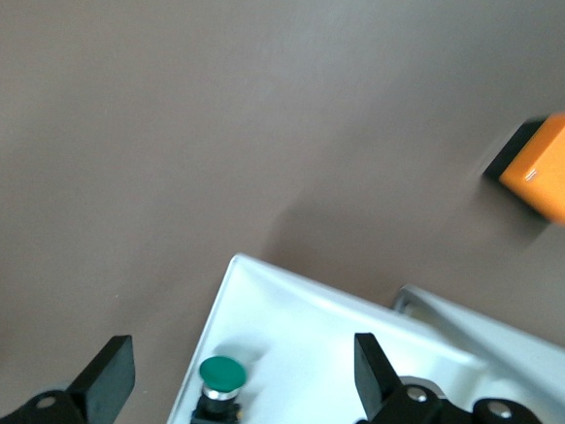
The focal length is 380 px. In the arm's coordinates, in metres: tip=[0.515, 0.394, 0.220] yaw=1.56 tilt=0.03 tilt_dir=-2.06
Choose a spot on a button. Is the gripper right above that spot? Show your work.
Button: at (221, 377)
Going straight down, the gripper lands at: (256, 262)
Offset right in the picture ≈ -0.027 m
Offset up in the picture ≈ -0.086 m
Picture right, in the arm's axes = (cos(yaw), sin(yaw)) = (cos(1.56), sin(1.56)) = (0.011, 1.000)
Picture up, in the arm's axes = (-sin(yaw), cos(yaw)) = (-1.000, 0.011)
Move = offset right × picture right + offset up × picture up = -0.027 × (0.011, 1.000) + (-0.086) × (-1.000, 0.011) = (0.086, -0.028) m
Goal = tip + move = (0.515, 0.394) + (0.086, -0.028) = (0.601, 0.366) m
Length of the move = √(0.086² + (-0.028)²) = 0.090 m
Lined up (within 0.02 m)? 0.090 ≥ 0.02, so no
